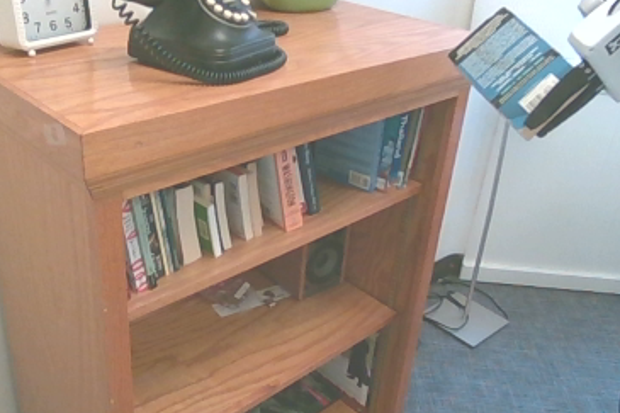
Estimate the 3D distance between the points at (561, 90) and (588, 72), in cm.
3.8
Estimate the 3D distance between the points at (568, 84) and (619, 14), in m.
0.110
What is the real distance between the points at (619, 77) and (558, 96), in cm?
8.1
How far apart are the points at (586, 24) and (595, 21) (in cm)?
0.9
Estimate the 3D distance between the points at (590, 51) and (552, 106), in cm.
9.7
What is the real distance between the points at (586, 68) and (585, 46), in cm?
6.2
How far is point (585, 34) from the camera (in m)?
0.787
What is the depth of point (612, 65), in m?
0.836
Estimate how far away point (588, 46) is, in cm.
78.6
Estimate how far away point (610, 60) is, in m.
0.825
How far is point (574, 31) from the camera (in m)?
0.795
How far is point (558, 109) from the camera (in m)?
0.872
